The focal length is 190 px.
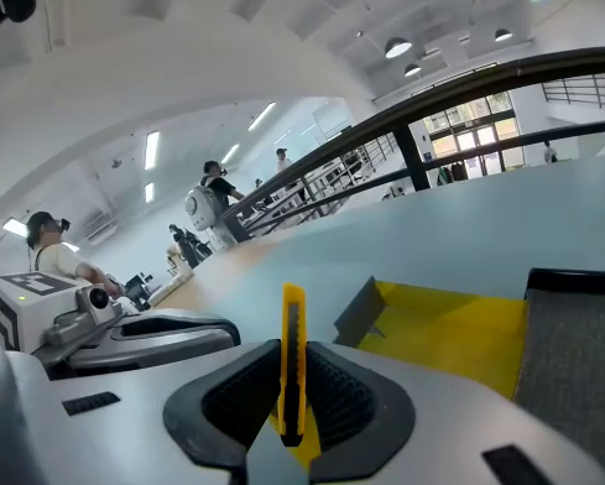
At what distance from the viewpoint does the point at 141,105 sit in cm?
124.7

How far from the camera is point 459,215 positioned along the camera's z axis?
324mm

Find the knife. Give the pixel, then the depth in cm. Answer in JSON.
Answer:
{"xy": [293, 317], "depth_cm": 10.9}

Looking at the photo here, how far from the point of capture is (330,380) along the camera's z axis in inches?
2.88

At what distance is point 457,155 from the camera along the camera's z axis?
0.515 m

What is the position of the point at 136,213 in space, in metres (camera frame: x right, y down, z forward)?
(-4.280, -0.807, 3.839)

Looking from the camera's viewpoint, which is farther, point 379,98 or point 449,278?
point 379,98

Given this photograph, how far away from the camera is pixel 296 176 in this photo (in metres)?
0.923

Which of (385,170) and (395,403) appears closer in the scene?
(395,403)

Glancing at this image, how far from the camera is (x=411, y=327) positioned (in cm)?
19.7

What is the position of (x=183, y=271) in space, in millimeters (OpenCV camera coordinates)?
(-884, 212, 1235)

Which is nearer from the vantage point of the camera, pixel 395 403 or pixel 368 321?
pixel 395 403

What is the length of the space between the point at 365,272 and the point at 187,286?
1173 mm

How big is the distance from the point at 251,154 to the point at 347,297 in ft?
18.604

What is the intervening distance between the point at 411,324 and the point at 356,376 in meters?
0.186

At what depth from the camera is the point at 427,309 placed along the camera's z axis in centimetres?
19.4

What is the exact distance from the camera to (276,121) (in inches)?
178.93

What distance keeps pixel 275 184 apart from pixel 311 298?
812 mm
